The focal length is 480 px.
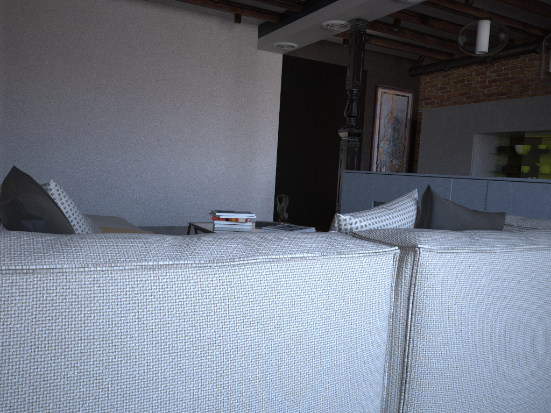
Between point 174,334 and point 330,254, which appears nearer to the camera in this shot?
point 174,334

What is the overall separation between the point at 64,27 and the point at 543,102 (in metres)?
5.42

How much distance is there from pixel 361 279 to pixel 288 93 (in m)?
8.85

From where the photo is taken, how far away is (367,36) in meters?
6.51

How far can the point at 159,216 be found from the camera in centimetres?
607

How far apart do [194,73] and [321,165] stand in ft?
10.4

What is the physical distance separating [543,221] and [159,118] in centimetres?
485

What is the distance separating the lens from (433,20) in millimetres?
5687

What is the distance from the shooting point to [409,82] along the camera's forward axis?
780 cm

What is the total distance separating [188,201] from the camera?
623 cm

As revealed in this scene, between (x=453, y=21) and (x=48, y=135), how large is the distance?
4.97 meters

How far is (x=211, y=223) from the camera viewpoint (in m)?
3.31

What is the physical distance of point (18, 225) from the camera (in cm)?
121

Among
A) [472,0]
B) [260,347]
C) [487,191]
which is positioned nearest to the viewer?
[260,347]

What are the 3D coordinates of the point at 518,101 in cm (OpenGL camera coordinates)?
(285, 126, -559)

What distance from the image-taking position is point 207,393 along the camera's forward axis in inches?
33.2

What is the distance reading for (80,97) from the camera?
5495 mm

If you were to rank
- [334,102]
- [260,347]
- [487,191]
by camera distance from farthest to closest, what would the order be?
[334,102] → [487,191] → [260,347]

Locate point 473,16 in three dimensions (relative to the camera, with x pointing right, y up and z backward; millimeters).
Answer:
(2192, 2131, -5276)

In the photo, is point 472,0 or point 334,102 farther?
point 334,102

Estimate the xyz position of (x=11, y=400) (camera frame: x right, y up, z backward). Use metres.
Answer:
(-0.39, -0.28, -0.71)

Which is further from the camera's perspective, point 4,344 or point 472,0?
point 472,0

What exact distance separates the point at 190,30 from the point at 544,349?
5.69 meters
